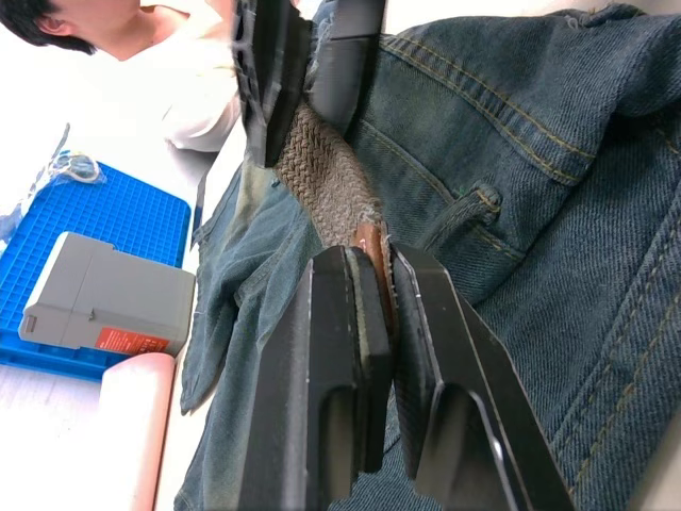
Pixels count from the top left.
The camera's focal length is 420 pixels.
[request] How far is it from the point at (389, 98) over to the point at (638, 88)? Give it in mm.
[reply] 134 mm
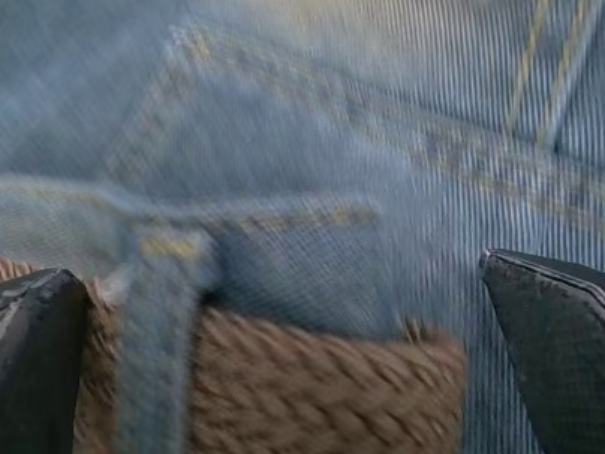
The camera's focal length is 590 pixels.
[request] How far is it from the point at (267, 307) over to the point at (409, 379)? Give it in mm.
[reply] 25 mm
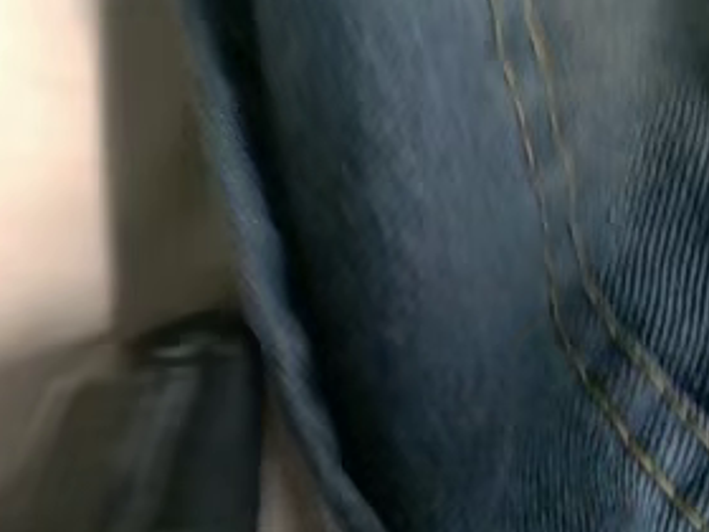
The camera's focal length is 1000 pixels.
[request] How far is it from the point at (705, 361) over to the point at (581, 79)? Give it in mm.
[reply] 36 mm
